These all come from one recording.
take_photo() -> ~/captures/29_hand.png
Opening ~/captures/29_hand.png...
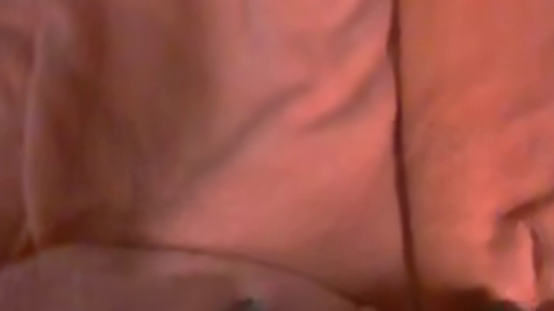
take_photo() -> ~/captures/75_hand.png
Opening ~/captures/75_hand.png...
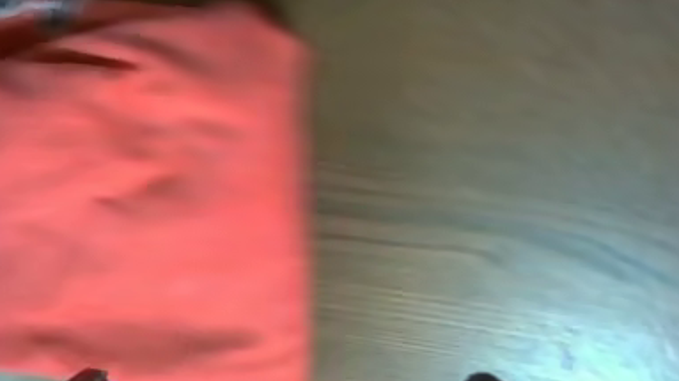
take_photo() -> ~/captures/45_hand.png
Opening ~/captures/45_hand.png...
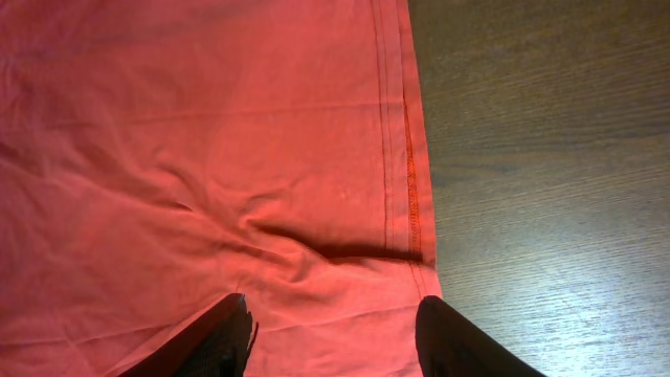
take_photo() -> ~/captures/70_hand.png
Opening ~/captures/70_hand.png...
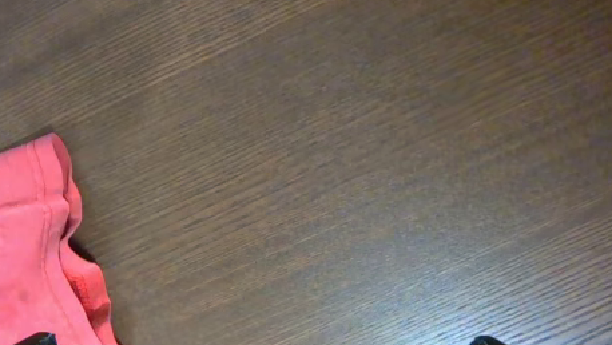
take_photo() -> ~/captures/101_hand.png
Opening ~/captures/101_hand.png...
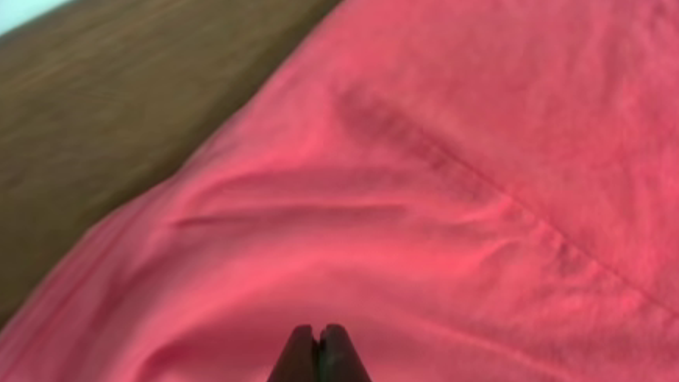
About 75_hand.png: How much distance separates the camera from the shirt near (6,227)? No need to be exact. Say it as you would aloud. twenty-two centimetres
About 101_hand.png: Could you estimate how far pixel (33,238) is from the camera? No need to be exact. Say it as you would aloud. eighteen centimetres
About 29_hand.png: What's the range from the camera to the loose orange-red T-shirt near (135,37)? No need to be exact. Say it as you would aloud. thirteen centimetres
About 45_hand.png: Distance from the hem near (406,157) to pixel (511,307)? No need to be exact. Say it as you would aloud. fifteen centimetres
